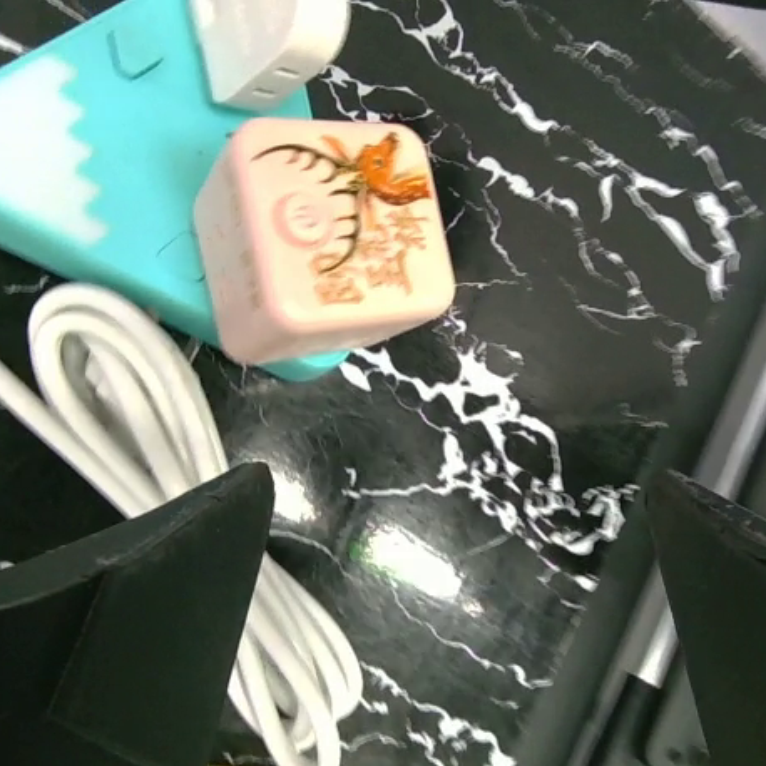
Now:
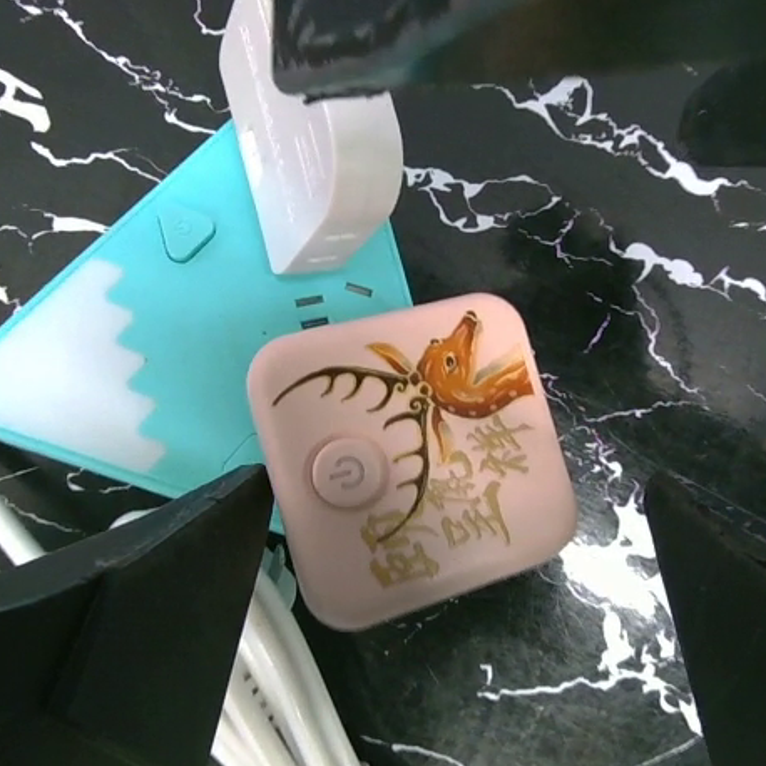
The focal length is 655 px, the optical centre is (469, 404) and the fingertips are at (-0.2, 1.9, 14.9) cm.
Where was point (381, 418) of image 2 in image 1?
[328, 188]
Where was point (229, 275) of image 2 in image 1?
[172, 99]
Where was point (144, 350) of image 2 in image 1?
[93, 143]
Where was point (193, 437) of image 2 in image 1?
[133, 226]
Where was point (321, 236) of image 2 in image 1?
[273, 68]
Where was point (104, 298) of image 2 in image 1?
[57, 91]
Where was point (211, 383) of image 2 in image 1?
[151, 183]
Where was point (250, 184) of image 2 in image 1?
[196, 27]
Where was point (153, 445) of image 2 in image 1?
[96, 224]
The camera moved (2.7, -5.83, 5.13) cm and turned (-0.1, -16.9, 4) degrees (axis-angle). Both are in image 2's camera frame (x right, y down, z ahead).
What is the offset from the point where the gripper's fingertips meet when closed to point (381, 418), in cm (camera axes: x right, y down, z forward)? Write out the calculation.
Same point in image 1: (328, 188)
Lens distortion: small
Corrected for the turn = (328, 188) rotated by (0.1, 16.9, -4) degrees = (509, 195)
Parallax in y = 195 − 418 = -223 px
Pixels from centre = 195 − 404 = -209 px
Depth = (focal length × move down − pixels from centre × move ahead) / parallax = (655 × (-5.83) − (-209) × 5.13) / (-223) = (-3818.65 − (-1072.17)) / (-223) = -2746.48 / (-223) = 12.3 cm
Right of the camera = (x − centre x) × depth / focal length = (381 − 469) × 12.3 / 655 = -1.7 cm
Down from the camera = (y − centre y) × depth / focal length = (418 − 404) × 12.3 / 655 = 0.3 cm
From the fingertips = (right, down, depth) − fingertips = (-1.7, 0.3, 12.3) − (-0.2, 1.9, 14.9) = (-1.5, -1.6, -2.6) cm
Between the fingers? no
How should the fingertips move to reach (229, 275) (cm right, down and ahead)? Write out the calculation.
Same point in image 1: (172, 99)
Lens distortion: small
Corrected for the turn = (172, 99) rotated by (0.1, 16.9, -4) degrees = (364, 137)
Parallax in y = 137 − 275 = -138 px
Pixels from centre = 137 − 404 = -267 px
Depth = (focal length × move down − pixels from centre × move ahead) / parallax = (655 × (-5.83) − (-267) × 5.13) / (-138) = (-3818.65 − (-1369.71)) / (-138) = -2448.94 / (-138) = 17.7 cm
Right of the camera = (x − centre x) × depth / focal length = (229 − 469) × 17.7 / 655 = -6.5 cm
Down from the camera = (y − centre y) × depth / focal length = (275 − 404) × 17.7 / 655 = -3.5 cm
From the fingertips = (right, down, depth) − fingertips = (-6.5, -3.5, 17.7) − (-0.2, 1.9, 14.9) = (-6.3, -5.4, 2.8) cm
Between the fingers? no
